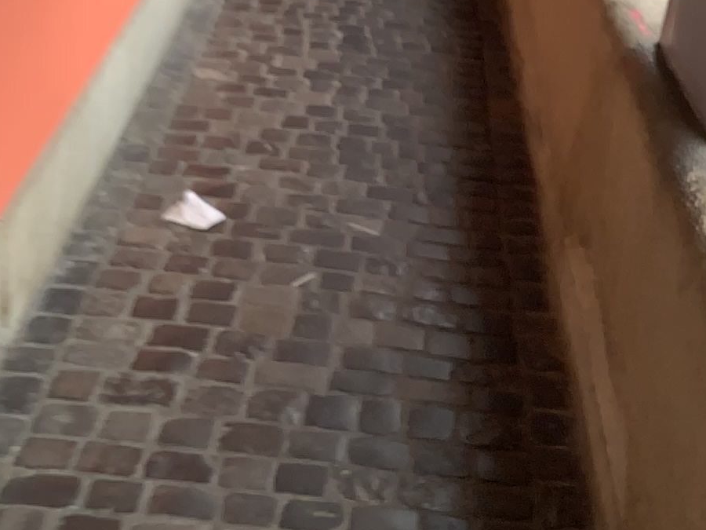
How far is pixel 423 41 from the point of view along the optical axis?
13.8 ft

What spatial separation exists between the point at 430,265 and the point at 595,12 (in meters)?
0.67

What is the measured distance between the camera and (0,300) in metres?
2.28

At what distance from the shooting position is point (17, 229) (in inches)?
91.0

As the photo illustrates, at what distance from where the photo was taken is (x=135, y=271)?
8.81 feet

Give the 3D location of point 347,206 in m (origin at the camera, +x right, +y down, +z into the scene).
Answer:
(-0.01, -0.14, 3.06)

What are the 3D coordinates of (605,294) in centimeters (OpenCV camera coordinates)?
(46, 5, 227)

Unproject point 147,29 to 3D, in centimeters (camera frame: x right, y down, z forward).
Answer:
(-56, -65, 348)

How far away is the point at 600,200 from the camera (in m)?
2.41

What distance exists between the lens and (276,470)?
2.12m

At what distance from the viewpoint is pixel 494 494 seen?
2116 millimetres

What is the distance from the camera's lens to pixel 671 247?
1812 mm

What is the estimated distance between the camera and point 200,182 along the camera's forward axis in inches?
122
